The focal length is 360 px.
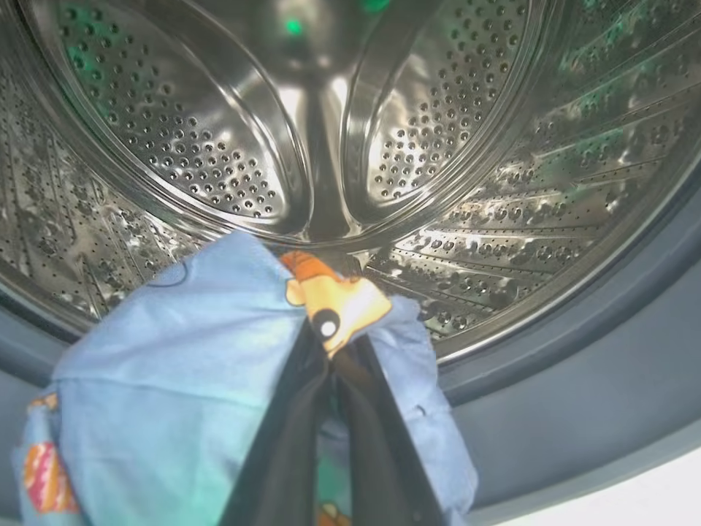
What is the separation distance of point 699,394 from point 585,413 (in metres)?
0.04

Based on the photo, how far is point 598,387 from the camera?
15.2 centimetres

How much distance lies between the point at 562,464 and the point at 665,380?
0.164 ft

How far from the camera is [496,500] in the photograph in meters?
0.15

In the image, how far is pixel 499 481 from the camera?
15.6cm

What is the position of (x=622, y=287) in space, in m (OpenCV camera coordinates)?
(0.119, 0.011, 0.160)

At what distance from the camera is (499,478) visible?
15.7 centimetres

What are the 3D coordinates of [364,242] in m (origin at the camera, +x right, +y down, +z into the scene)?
(0.015, -0.022, 0.391)

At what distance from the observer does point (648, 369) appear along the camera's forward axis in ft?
0.46

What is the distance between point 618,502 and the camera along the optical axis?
0.440 ft

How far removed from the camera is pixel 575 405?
6.08 inches

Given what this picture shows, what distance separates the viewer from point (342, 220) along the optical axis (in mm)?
383

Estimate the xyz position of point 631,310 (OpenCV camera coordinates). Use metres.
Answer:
(0.118, 0.020, 0.153)

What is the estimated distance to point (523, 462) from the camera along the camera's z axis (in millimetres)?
155
